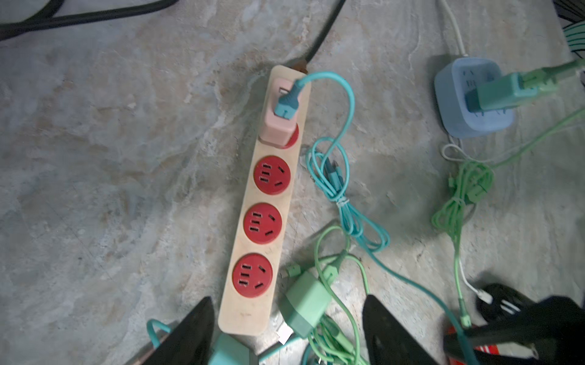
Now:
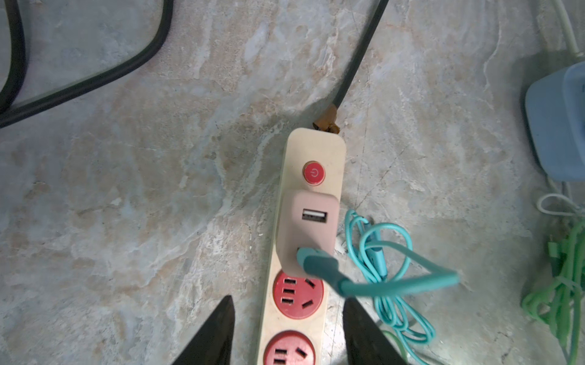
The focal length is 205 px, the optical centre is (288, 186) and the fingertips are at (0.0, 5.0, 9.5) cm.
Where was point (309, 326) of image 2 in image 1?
[278, 202]
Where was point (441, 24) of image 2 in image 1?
[381, 23]
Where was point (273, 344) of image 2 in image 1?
[251, 211]
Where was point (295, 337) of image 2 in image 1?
[268, 206]
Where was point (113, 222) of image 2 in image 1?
[127, 120]
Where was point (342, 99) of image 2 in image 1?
[312, 58]
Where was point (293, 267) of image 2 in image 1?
[269, 150]
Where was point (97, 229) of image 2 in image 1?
[113, 124]
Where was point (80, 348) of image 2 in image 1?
[88, 216]
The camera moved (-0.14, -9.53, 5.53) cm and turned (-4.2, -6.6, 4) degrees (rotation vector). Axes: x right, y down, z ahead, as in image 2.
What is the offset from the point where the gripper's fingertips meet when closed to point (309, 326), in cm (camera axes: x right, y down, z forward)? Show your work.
Same point in image 1: (278, 202)
Lens distortion: small
Without the rotation = (278, 202) rotated by (4.2, 6.6, -4) degrees = (302, 187)
Disparity in y = 187 - 326 = -139 px
Pixels from centre = 187 - 186 = 1 px
Depth = (focal length · move down - pixels from centre · move ahead) / disparity = (205 · (-9.53) - 1 · 5.53) / (-139) = (-1953.65 - 5.53) / (-139) = -1959.18 / (-139) = 14.1 cm
Right of the camera ≈ 1.4 cm
Down from the camera ≈ 9.1 cm
Offset = (right, down, depth) - fingertips = (1.4, 9.1, 14.1) - (0.0, 5.0, 9.5) = (1.4, 4.1, 4.6) cm
Would the fingertips close on that exact spot? no
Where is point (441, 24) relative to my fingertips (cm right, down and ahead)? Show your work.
Same point in image 1: (381, 23)
Lens distortion: small, but non-square pixels can throw off triangulation
Estimated depth ≈ 19.8 cm
Right of the camera ≈ 14.8 cm
Down from the camera ≈ -14.7 cm
Offset = (right, down, depth) - fingertips = (14.8, -14.7, 19.8) - (0.0, 5.0, 9.5) = (14.8, -19.7, 10.3) cm
Would the fingertips close on that exact spot? no
